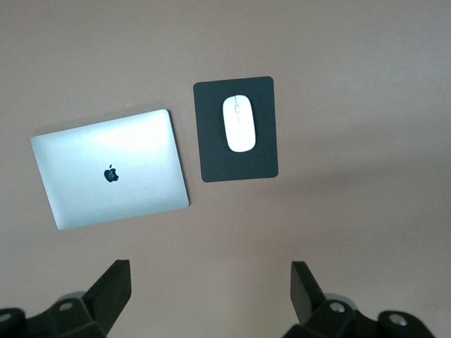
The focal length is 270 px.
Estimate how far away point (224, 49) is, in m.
0.546
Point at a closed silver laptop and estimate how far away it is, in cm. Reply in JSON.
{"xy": [111, 169], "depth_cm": 58.1}
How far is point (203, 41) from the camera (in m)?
0.544
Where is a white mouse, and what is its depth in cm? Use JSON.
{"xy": [239, 124], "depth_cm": 54.8}
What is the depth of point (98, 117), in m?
0.572
